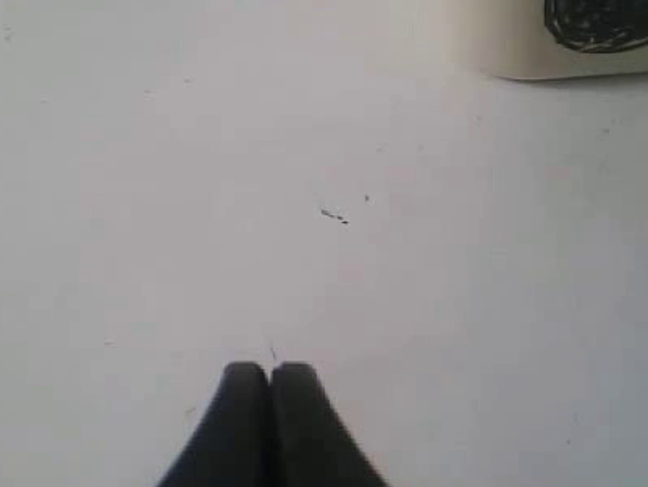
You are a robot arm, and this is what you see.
Compute the norm of the vector from the surface at (535, 317) to the surface at (516, 233).
[A] 4.2 cm
[B] 2.6 cm
B
Compute the norm of the vector from the surface at (109, 410) to the surface at (272, 311).
[A] 2.6 cm
[B] 1.4 cm
[C] 4.7 cm
C
Compute the norm of the vector from the surface at (359, 335) to the surface at (443, 214).
[A] 4.4 cm
[B] 9.4 cm
[C] 20.1 cm
A
Range to the surface at (109, 410)?
[A] 41.4 cm
[B] 19.1 cm
[C] 89.9 cm
[D] 8.8 cm
B
Can you tell how far the surface at (359, 335) is from the camera?
[A] 19.8 cm
[B] 59.3 cm
[C] 28.5 cm
[D] 41.1 cm
A
Find the depth of the surface at (272, 311).
[A] 20.4 cm
[B] 35.7 cm
[C] 11.7 cm
A
